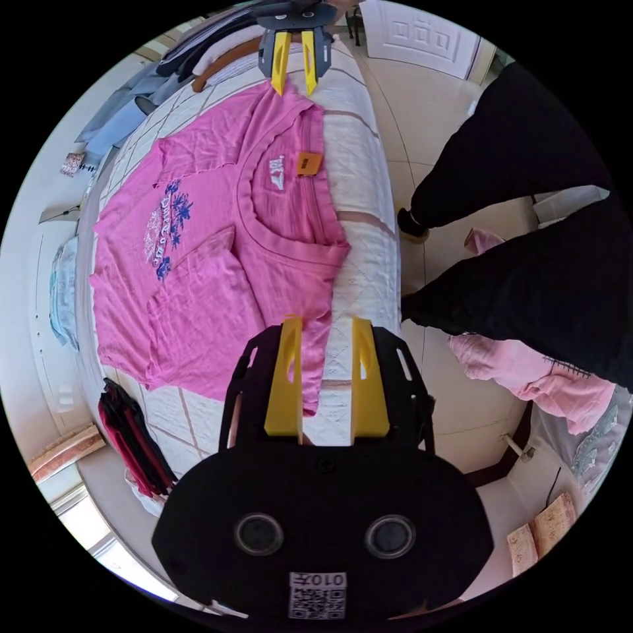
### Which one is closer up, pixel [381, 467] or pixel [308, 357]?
pixel [381, 467]

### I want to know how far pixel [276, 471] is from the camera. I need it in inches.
1.7 in

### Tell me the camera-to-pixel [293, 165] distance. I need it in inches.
7.5 in

